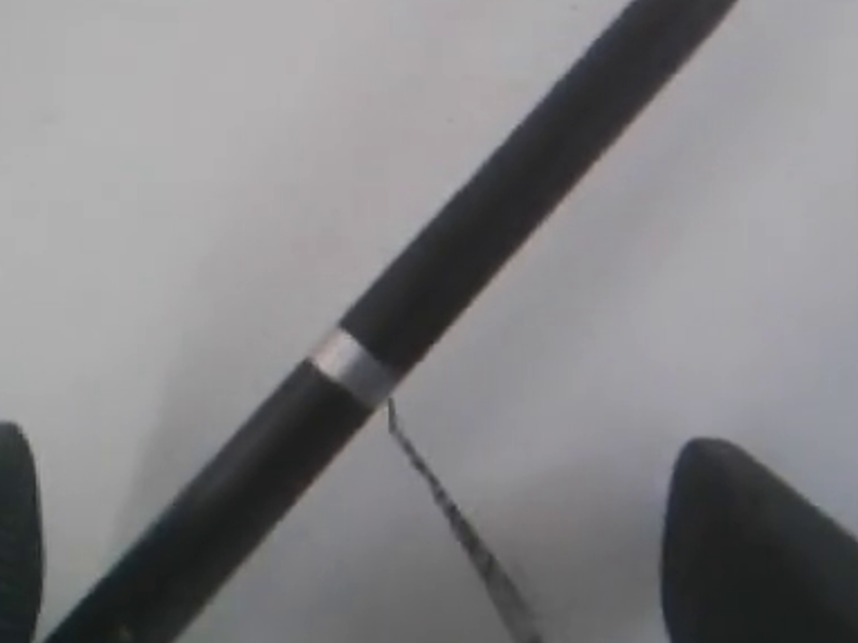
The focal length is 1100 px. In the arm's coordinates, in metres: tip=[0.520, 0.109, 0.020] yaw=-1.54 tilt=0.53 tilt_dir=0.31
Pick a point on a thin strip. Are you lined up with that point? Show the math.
Thin strip: at (463, 540)
Spot straight below the gripper: (373, 549)
Gap right in the picture ~ 0.012 m
Gap up in the picture ~ 0.002 m
Picture right, in the arm's axes = (cos(yaw), sin(yaw)) = (cos(-1.54), sin(-1.54)) = (0.031, -1.000)
Picture up, in the arm's axes = (-sin(yaw), cos(yaw)) = (1.000, 0.031)
Move = gap right * picture right + gap up * picture up = 0.012 * (0.031, -1.000) + 0.002 * (1.000, 0.031) = (0.002, -0.012) m
New position = tip + move = (0.520, 0.109) + (0.002, -0.012) = (0.522, 0.097) m
Length of the move = sqrt(0.002**2 + (-0.012)**2) = 0.012 m
Lined up (within 0.02 m)? 0.012 < 0.02, so yes
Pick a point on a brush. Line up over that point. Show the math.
Brush: at (378, 340)
Spot straight below the gripper: (373, 549)
Gap right in the picture ~ 0.006 m
Gap up in the picture ~ 0.024 m
Picture right, in the arm's axes = (cos(yaw), sin(yaw)) = (cos(-1.54), sin(-1.54)) = (0.031, -1.000)
Picture up, in the arm's axes = (-sin(yaw), cos(yaw)) = (1.000, 0.031)
Move = gap right * picture right + gap up * picture up = 0.006 * (0.031, -1.000) + 0.024 * (1.000, 0.031) = (0.024, -0.005) m
New position = tip + move = (0.520, 0.109) + (0.024, -0.005) = (0.544, 0.104) m
Length of the move = sqrt(0.024**2 + (-0.005)**2) = 0.025 m
Lined up to begin with (within 0.02 m)? 0.025 >= 0.02, so no
